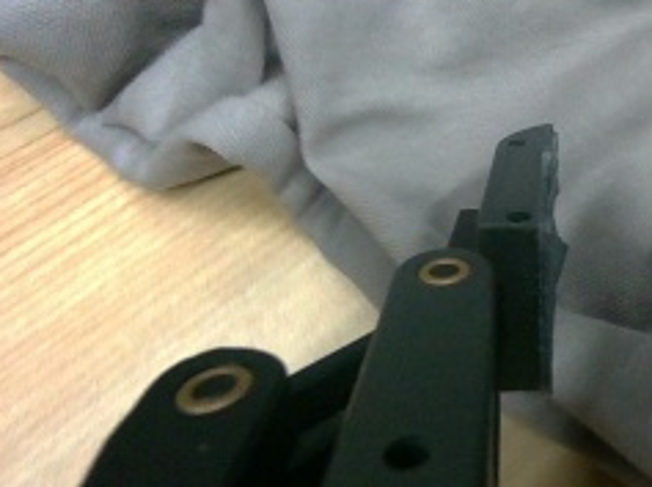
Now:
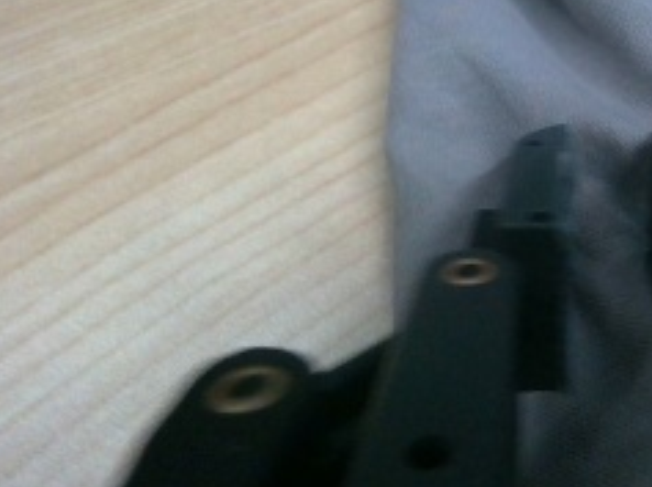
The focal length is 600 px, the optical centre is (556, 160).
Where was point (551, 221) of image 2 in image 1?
on the gripper
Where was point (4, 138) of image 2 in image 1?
out of view
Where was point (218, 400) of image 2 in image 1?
on the gripper
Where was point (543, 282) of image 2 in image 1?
on the gripper
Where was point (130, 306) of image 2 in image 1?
out of view
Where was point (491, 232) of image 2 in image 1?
on the gripper
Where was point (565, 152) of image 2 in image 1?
on the gripper
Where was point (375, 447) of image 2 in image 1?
on the gripper
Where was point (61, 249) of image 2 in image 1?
out of view
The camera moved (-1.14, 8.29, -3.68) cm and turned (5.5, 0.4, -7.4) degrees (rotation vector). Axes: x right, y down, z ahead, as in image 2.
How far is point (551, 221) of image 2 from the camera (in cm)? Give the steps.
Same point in image 1: it moves with the camera, so can't triangulate
Depth by eye ≈ 7.6 cm
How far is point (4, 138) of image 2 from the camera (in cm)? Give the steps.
Same point in image 1: out of view, so can't triangulate
Depth by eye ≈ 11.4 cm
